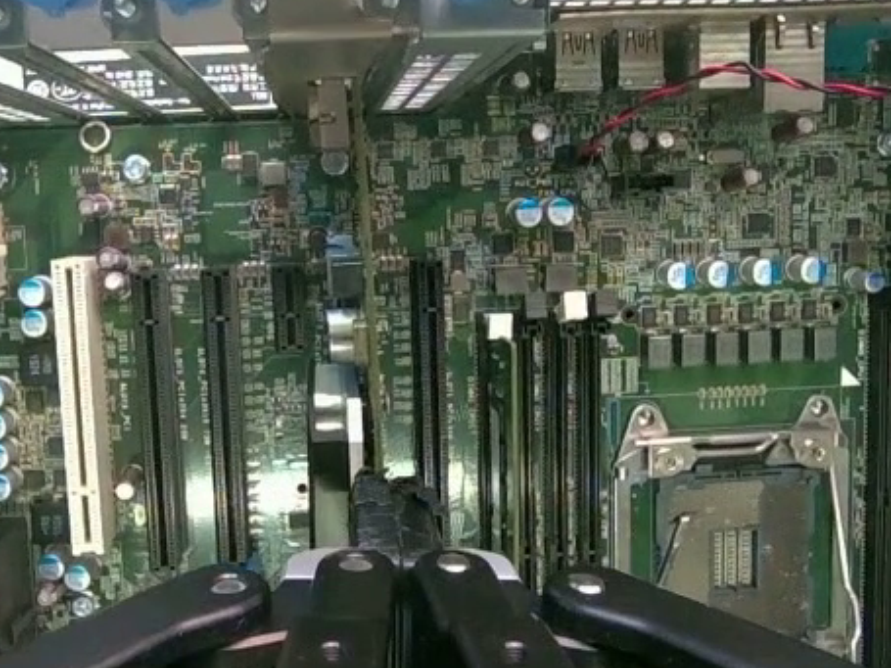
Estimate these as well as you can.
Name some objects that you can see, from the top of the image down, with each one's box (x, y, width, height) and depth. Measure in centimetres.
1. cylindrical capacitor: [507, 198, 37, 31]; 22.4 cm
2. cylindrical capacitor: [783, 255, 43, 31]; 22.8 cm
3. white PCI slot: [51, 257, 65, 297]; 22.1 cm
4. cylindrical capacitor: [738, 257, 37, 29]; 22.7 cm
5. black memory slot: [409, 259, 39, 276]; 22.9 cm
6. black memory slot: [200, 268, 49, 294]; 23.1 cm
7. black memory slot: [133, 272, 55, 296]; 23.4 cm
8. cylindrical capacitor: [18, 274, 35, 36]; 22.1 cm
9. cylindrical capacitor: [20, 310, 31, 29]; 22.2 cm

